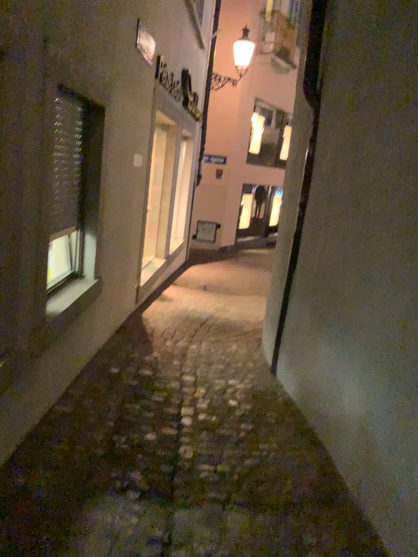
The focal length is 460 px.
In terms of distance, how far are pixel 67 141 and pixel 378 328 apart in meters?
1.94

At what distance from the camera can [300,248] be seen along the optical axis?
11.0ft

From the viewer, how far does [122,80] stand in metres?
3.31

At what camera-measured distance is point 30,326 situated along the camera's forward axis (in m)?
2.14

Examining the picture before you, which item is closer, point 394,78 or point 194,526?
point 194,526

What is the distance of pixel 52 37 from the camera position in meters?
1.98

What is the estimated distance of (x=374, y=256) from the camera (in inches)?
85.0

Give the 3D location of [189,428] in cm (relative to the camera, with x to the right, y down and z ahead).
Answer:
(-11, 93, 273)

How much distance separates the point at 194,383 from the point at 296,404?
774 millimetres

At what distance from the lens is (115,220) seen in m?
3.85

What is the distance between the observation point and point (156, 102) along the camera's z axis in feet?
16.2

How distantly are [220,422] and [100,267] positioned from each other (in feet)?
5.32

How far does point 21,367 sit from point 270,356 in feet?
7.50

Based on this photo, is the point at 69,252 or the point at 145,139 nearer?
the point at 69,252

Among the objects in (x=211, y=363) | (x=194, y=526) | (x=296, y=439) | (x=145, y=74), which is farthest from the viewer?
(x=145, y=74)

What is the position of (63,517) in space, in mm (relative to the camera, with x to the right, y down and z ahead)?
(-573, 970, 1822)

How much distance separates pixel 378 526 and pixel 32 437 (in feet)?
5.49

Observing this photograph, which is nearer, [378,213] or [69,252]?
[378,213]

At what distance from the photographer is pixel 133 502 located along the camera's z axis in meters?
2.00

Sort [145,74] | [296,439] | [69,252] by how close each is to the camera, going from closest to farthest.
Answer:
[296,439]
[69,252]
[145,74]

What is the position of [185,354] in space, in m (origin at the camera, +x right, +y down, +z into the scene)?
(-0.20, 0.73, 4.08)

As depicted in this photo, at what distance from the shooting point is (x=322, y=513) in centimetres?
205

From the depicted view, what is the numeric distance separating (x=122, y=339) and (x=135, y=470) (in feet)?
6.94
